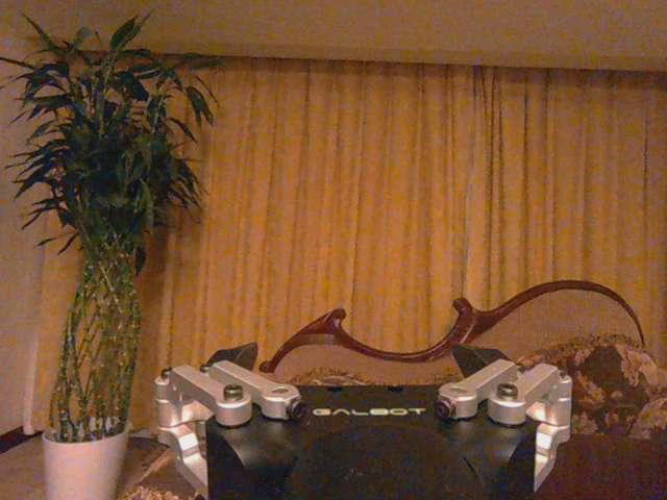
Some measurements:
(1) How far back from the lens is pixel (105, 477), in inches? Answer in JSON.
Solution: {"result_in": 66.2}
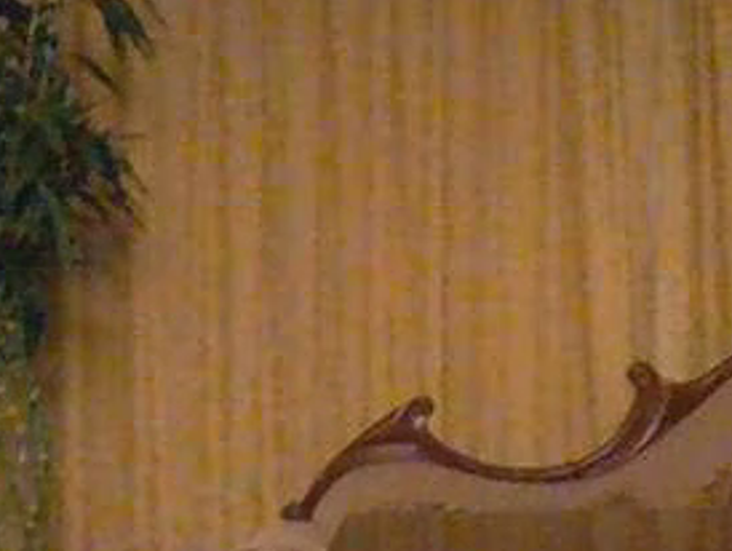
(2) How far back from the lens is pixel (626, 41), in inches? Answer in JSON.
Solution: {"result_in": 124.4}
